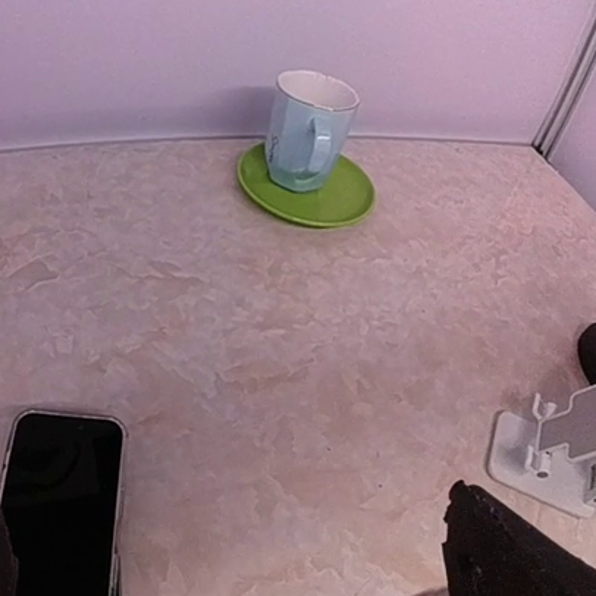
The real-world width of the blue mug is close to three inches.
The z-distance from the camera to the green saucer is twenty-one inches.
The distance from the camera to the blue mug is eighteen inches.
